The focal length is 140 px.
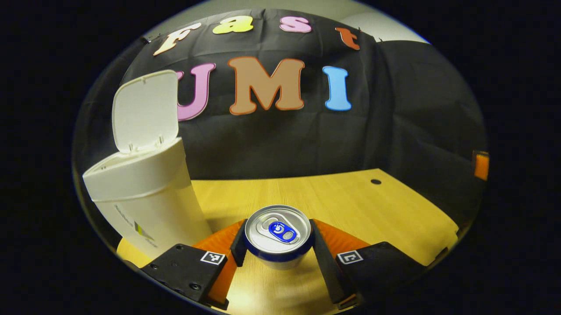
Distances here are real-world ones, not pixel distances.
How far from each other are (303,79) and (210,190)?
2.214ft

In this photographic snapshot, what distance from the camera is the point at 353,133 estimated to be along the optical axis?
24.25 inches

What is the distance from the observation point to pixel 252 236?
107 millimetres

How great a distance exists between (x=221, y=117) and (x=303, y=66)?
0.45 metres

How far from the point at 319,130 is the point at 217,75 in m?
0.54

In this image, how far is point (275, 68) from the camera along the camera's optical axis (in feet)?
1.56

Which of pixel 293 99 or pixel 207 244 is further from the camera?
pixel 293 99

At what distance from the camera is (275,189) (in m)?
0.54

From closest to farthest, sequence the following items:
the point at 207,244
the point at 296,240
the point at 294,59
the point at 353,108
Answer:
the point at 207,244 → the point at 296,240 → the point at 294,59 → the point at 353,108

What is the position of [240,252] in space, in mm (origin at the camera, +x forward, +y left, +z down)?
(91, 35, 92)

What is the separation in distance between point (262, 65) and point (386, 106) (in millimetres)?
700

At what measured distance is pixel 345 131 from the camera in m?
0.61

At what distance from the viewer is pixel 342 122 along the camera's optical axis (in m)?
0.59

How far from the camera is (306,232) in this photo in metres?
0.11

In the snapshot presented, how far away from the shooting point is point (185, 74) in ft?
1.33

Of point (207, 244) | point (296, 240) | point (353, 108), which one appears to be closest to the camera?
point (207, 244)

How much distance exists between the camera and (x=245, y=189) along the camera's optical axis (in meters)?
0.54

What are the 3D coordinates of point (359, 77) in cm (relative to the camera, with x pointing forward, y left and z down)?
(49.9, -40.0, -46.9)

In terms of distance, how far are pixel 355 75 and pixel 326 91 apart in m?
0.21

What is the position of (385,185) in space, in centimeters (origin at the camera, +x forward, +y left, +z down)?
(48.3, -47.2, 13.5)

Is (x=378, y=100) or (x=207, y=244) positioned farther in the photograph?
(x=378, y=100)

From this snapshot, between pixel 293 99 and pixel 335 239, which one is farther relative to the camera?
pixel 293 99

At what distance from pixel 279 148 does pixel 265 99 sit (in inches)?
9.83
